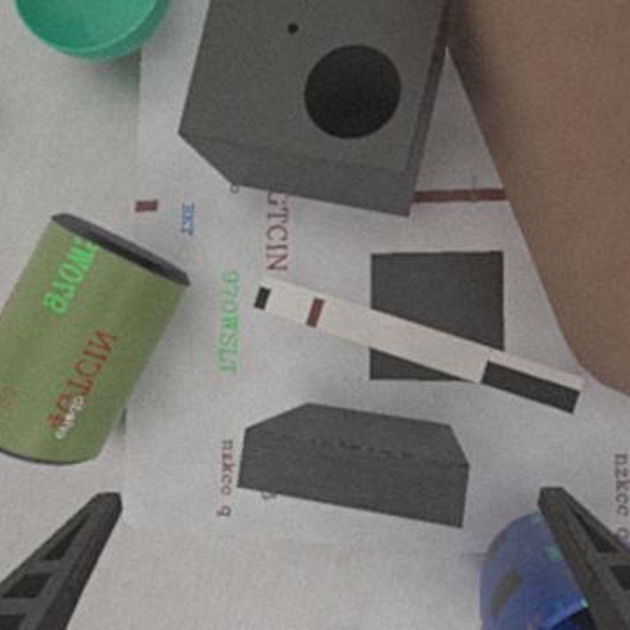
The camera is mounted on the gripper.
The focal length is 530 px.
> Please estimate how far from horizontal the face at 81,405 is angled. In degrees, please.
56
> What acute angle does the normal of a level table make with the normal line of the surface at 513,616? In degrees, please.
89
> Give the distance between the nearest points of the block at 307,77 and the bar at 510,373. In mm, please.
48
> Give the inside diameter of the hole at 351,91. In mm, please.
42
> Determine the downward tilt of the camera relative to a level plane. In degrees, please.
78
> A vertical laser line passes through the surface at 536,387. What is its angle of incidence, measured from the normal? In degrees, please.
0
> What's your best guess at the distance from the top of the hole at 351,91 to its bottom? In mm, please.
65
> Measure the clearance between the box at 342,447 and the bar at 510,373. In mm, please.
25
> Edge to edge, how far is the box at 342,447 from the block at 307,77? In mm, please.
108
